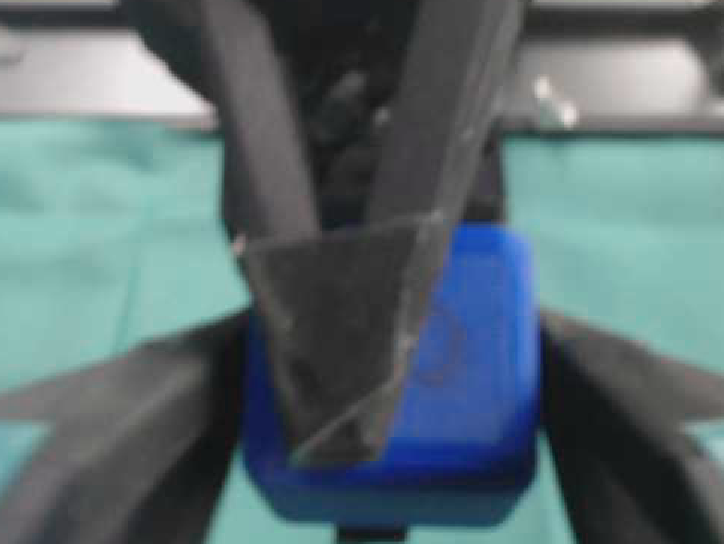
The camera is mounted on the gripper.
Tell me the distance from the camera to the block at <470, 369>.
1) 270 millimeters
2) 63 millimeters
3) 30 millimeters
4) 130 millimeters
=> 4
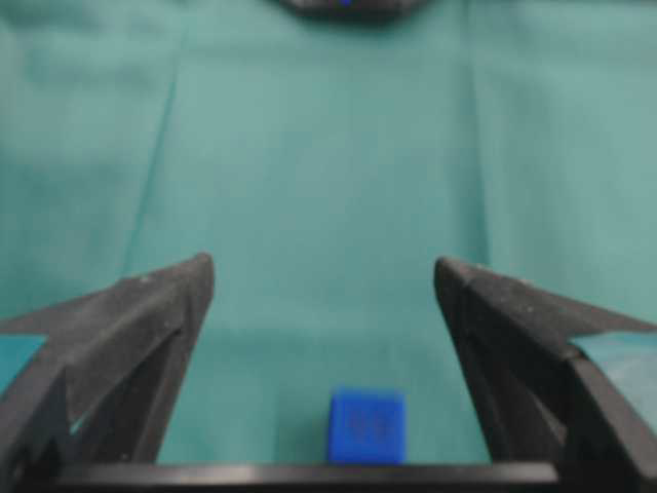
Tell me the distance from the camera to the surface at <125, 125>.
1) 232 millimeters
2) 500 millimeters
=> 2
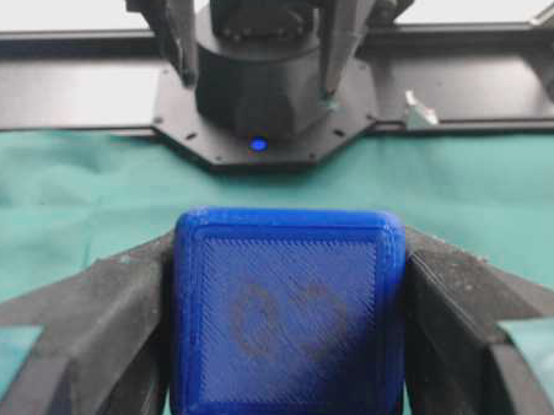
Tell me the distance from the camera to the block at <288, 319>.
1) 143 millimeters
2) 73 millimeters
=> 1
